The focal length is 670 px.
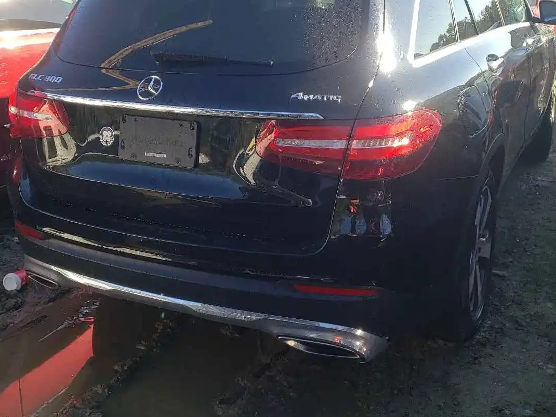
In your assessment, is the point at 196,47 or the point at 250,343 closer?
the point at 196,47

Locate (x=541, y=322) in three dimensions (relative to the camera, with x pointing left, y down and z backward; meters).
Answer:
(-1.33, 0.57, -3.39)

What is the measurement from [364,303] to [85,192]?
1164mm

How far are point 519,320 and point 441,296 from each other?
3.50ft

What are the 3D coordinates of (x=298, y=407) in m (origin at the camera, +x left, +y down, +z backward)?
(-0.08, 0.82, -2.82)

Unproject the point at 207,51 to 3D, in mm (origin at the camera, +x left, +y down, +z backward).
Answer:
(260, -580, -2451)

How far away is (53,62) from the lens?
2781mm

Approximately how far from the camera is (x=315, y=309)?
2350 millimetres

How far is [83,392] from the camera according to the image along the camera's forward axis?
9.62 feet

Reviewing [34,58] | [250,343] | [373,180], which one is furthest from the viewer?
[34,58]

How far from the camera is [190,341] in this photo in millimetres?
3283

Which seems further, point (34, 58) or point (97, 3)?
point (34, 58)

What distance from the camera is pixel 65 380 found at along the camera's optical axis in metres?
3.02

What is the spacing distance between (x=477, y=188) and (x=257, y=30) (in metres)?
1.10

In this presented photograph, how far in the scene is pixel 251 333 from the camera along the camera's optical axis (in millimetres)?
3324

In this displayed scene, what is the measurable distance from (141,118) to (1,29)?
7.74 ft

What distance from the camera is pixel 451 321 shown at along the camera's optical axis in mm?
2751

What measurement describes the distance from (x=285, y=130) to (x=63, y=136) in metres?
0.98

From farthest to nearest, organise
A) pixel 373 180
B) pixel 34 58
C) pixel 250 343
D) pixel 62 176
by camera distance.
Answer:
pixel 34 58, pixel 250 343, pixel 62 176, pixel 373 180

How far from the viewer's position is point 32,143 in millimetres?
2788

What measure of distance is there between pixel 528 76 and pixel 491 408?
7.01 ft

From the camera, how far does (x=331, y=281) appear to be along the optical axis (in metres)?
2.32
